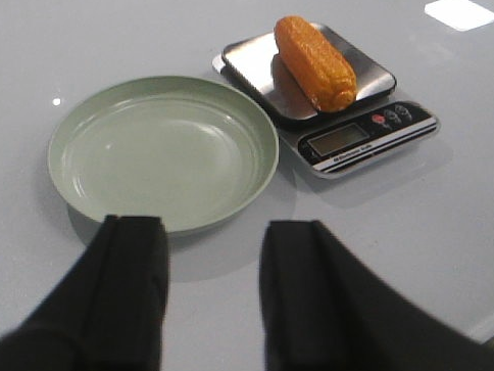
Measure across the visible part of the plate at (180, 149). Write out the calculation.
Physical span ~ 19.5 cm
Opposite edges: (53, 135), (274, 169)
Span in the image = sqrt((274 - 53)**2 + (169 - 135)**2) = 224 px
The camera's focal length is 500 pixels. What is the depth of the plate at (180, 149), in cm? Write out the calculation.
Depth = focal length * physical span / span in the image = 500 * 19.5 / 224 = 43.5 cm
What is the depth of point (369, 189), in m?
0.437
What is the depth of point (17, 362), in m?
0.068
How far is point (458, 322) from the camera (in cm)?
34.7
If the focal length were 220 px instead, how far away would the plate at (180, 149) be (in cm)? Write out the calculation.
Depth = focal length * physical span / span in the image = 220 * 19.5 / 224 = 19.2 cm
